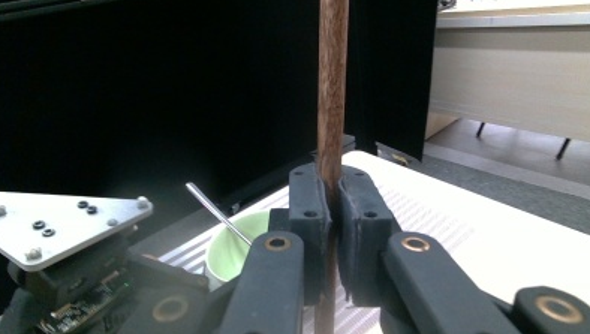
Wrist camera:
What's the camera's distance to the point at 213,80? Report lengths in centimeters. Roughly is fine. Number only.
130
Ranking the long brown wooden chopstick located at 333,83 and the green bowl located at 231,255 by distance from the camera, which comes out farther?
green bowl
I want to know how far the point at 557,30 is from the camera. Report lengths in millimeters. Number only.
1181
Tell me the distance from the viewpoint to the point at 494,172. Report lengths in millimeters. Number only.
1603
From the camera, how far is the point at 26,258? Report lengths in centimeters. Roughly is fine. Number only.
15
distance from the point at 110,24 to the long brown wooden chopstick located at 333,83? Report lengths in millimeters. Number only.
1177
